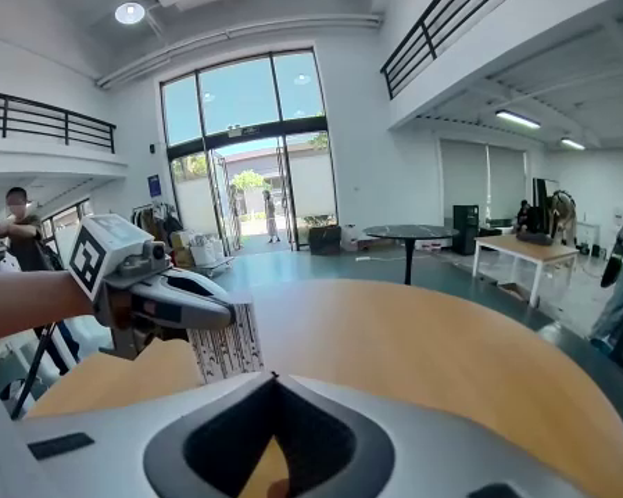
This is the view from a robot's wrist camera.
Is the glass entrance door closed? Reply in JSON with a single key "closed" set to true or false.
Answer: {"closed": false}
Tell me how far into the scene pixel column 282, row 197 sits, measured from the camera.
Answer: 4.19 meters
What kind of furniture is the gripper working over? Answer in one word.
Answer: Table
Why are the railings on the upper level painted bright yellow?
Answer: The railings on the upper level are black, not yellow.
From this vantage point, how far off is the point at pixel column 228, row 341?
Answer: 0.19 meters
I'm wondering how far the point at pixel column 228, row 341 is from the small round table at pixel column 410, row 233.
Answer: 1.60 meters
